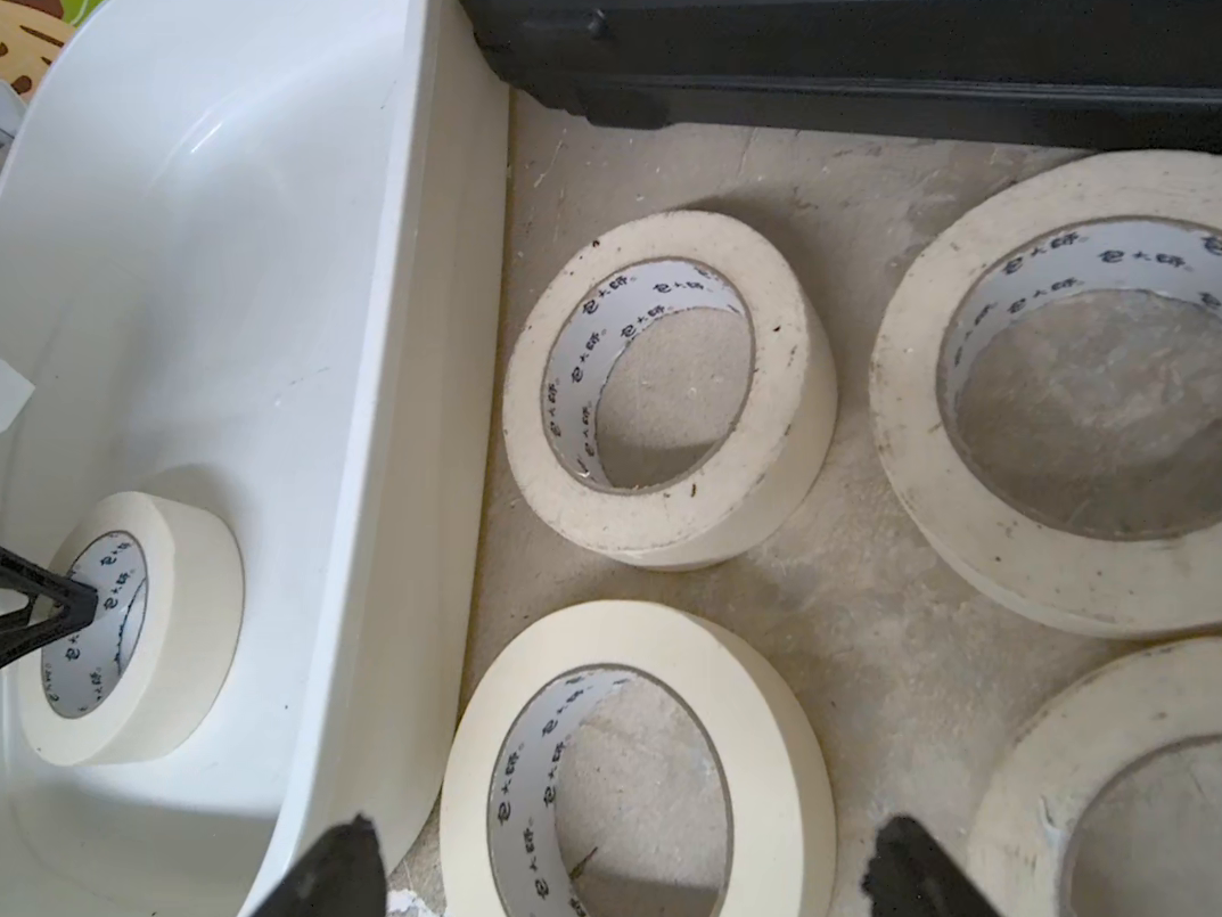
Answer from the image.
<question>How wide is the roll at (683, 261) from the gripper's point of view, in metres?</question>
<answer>0.117 m</answer>
